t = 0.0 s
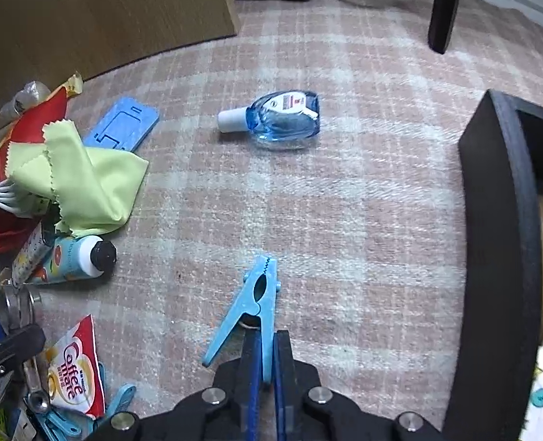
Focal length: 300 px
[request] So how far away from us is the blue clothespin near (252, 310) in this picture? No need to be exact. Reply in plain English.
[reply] The camera is 12 centimeters from the blue clothespin near (252, 310).
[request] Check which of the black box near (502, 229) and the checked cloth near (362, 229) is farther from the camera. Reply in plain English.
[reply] The checked cloth, I'd say.
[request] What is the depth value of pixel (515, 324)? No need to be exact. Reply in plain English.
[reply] Roughly 7 centimeters.
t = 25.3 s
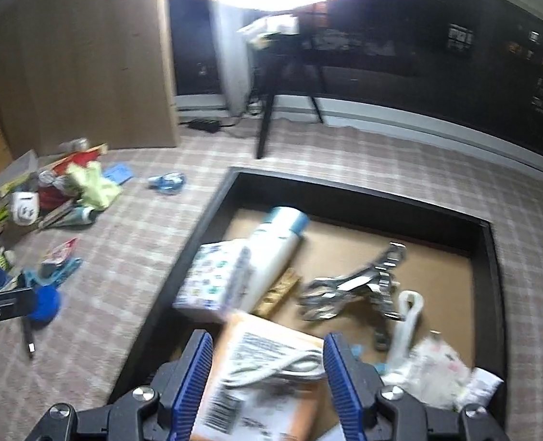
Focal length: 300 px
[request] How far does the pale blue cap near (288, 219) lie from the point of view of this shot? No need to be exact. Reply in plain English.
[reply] Maybe 31 centimeters.
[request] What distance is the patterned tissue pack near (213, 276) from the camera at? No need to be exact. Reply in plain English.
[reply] Looks like 24 centimeters.
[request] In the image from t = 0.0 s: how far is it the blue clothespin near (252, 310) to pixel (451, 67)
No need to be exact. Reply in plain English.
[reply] It's about 20 centimeters.
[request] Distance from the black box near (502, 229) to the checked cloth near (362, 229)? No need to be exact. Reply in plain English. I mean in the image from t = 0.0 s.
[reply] Estimated: 7 centimeters.
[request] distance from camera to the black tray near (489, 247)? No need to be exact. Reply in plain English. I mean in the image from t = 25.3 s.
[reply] It's about 26 centimeters away.
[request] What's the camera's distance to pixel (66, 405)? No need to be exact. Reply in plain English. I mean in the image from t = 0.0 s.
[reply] Approximately 11 centimeters.
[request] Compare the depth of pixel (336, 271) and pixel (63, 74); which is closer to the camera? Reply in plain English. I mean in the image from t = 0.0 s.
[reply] Pixel (336, 271) is nearer.
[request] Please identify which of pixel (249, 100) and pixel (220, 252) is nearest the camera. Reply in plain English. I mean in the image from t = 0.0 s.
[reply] pixel (220, 252)
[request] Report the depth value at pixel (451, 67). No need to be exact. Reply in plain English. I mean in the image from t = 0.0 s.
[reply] Estimated at 16 centimeters.
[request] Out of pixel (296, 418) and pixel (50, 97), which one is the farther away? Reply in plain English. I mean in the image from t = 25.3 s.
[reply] The more distant is pixel (50, 97).
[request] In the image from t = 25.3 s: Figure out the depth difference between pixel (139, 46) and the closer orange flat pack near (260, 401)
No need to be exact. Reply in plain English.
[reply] Pixel (139, 46) sits 20 centimeters further back.
